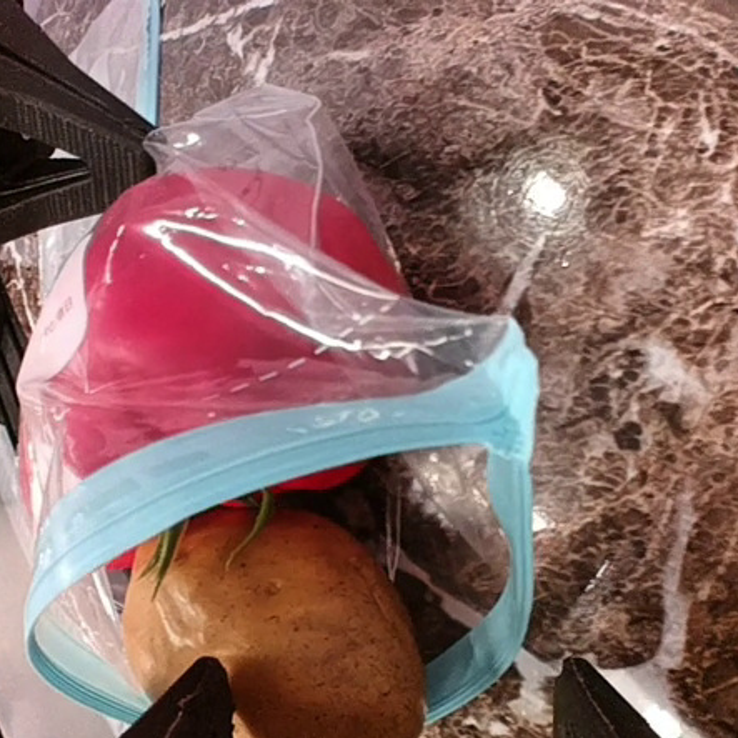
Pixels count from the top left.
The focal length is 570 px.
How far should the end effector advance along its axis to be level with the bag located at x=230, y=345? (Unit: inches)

0.7 inches

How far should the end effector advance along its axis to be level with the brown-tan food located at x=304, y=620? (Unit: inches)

0.4 inches

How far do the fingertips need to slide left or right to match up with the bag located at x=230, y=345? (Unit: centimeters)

left 2.5 centimeters

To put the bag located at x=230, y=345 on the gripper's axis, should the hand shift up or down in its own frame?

up

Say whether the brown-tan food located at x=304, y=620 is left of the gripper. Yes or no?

yes

